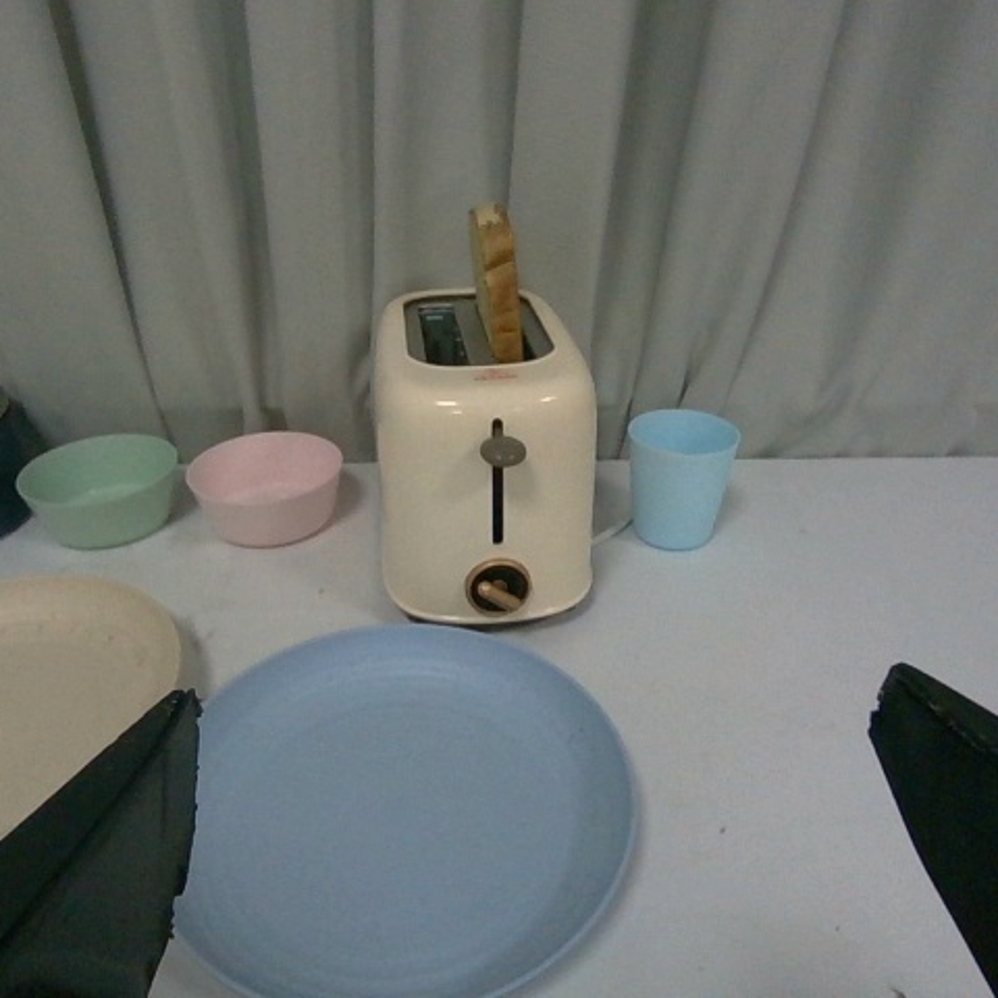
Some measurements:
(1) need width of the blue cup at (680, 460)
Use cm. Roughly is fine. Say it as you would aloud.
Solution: Six centimetres.
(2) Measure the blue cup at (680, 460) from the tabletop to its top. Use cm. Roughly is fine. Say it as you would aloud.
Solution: Eight centimetres.
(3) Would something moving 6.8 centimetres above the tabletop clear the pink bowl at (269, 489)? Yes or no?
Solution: Yes.
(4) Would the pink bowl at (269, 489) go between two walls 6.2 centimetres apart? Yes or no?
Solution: No.
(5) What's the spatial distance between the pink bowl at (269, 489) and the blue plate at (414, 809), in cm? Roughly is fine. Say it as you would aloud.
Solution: Thirty-four centimetres.
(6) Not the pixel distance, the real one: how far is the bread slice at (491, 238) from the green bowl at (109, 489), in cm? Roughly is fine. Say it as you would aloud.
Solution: Thirty-eight centimetres.
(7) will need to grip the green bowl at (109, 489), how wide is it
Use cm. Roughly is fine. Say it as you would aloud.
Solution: Eleven centimetres.
